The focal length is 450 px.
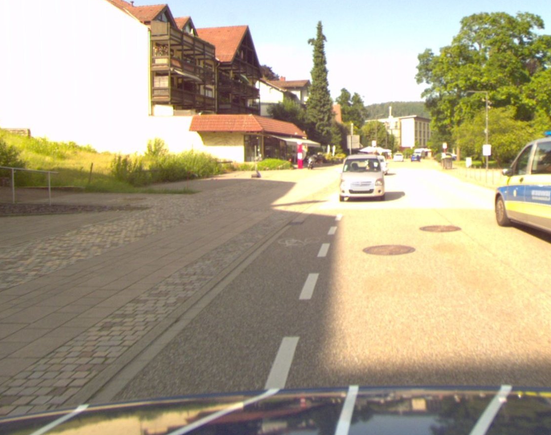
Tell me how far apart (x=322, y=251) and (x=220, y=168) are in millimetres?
26720

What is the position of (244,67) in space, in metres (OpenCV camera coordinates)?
(-3.48, -18.57, 55.51)

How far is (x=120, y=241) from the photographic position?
1015 cm

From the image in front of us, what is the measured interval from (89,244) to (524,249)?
823 cm

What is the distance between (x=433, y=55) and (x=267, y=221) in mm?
66206

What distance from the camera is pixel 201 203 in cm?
1633

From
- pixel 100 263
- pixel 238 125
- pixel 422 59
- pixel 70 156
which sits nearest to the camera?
pixel 100 263

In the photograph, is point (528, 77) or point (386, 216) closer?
point (386, 216)

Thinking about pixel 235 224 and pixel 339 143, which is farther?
pixel 339 143

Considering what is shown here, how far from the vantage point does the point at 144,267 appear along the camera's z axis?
770cm

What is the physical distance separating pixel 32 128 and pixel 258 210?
3672 cm

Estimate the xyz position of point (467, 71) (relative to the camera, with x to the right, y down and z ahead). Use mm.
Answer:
(22338, -16787, 47685)

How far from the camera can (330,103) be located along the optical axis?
69360 millimetres

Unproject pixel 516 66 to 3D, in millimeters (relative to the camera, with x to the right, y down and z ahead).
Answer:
(29833, -18490, 49897)

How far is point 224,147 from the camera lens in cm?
4103

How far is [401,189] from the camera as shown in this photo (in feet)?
67.8

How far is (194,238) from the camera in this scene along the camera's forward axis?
10.2 meters

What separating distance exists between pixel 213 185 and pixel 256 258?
55.0ft

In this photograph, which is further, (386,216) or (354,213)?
(354,213)

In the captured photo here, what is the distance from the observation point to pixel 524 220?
7.58 m

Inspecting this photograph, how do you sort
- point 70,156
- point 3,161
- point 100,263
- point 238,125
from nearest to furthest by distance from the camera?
point 100,263 < point 3,161 < point 70,156 < point 238,125

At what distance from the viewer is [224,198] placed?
18152 mm

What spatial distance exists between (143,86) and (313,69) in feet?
113
